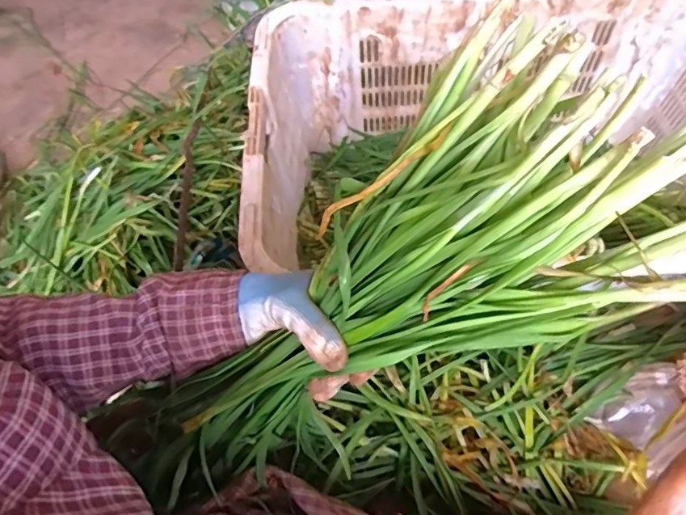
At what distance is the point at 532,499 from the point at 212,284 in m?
0.40

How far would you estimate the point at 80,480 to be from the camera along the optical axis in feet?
0.84

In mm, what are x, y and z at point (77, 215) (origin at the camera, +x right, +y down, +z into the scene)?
(-394, -62, 733)

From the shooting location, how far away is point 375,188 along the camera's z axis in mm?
285

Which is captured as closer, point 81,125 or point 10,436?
point 10,436

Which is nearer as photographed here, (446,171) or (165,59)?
(446,171)

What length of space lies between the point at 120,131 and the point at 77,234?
0.676 feet

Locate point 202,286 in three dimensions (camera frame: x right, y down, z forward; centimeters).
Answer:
(-10.2, 2.1, 35.2)

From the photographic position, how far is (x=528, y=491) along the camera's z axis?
488 millimetres

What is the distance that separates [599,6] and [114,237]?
30.88 inches

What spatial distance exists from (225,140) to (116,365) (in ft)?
1.72

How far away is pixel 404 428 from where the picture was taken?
0.52 meters

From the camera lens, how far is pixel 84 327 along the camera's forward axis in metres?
0.35

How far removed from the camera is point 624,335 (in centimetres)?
53.0

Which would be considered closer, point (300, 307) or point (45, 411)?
point (45, 411)

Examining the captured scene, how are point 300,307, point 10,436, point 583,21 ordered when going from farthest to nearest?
point 583,21 → point 300,307 → point 10,436

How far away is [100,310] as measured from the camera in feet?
1.18

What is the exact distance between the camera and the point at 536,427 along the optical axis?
509 millimetres

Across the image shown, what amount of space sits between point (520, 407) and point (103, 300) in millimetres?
422

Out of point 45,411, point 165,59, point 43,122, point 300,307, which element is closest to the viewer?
point 45,411

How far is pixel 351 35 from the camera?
2.340 feet

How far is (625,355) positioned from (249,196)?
45.3cm

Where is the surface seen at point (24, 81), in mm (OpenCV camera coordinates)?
(-756, -419, 1178)
